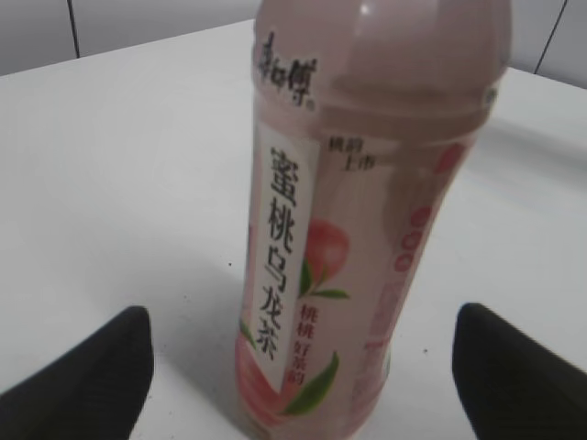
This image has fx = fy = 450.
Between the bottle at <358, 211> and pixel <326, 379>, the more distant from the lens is pixel <326, 379>.
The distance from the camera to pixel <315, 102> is 96 mm.
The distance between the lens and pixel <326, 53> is 91 mm.
